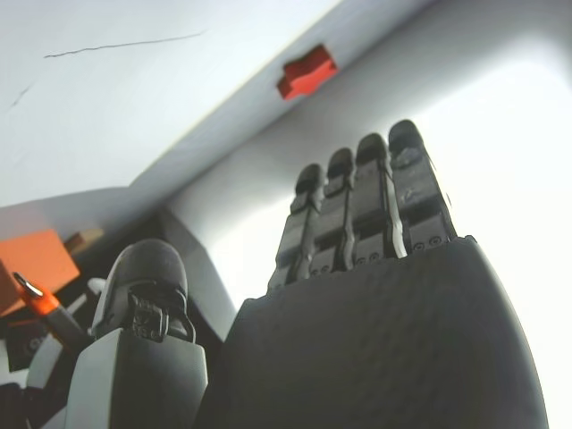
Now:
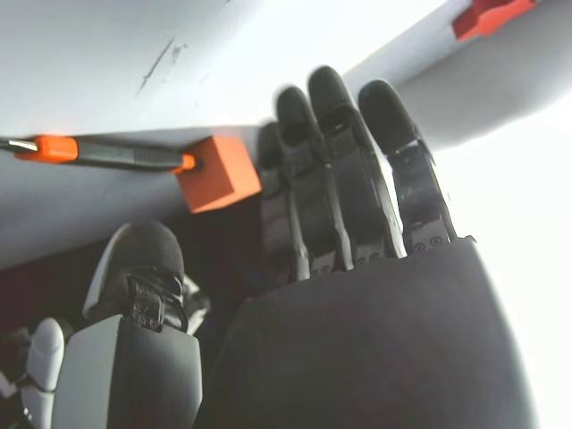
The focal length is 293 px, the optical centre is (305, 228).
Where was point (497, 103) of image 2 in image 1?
[334, 145]
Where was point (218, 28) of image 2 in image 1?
[13, 126]
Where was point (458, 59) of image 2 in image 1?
[299, 112]
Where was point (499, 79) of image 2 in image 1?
[332, 126]
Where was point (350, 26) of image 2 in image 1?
[165, 104]
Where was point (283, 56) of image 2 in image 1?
[105, 134]
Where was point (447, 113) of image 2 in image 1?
[300, 156]
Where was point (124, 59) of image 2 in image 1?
out of view
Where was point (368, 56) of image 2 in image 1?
[204, 121]
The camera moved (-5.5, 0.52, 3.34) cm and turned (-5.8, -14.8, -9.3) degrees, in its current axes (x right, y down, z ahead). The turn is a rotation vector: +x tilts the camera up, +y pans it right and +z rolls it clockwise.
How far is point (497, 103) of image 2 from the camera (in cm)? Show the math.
Match in image 1: (334, 145)
Lens distortion: small
Corrected for the turn = (334, 145) rotated by (5.8, 14.8, 9.3) degrees = (434, 118)
Disparity in x = 434 − 497 = -63 px
Pixels from centre = 434 − 305 = 129 px
Depth = (focal length × move right − pixels from centre × move ahead) ÷ disparity = (293 × (-5.5) − 129 × 3.34) ÷ (-63) = (-1611.5 − 430.86) ÷ (-63) = -2042.36 ÷ (-63) = 32.4 cm
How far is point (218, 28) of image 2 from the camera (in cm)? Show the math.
Match in image 1: (13, 126)
Lens distortion: too large to triangulate
Depth by eye ≈ 13.4 cm
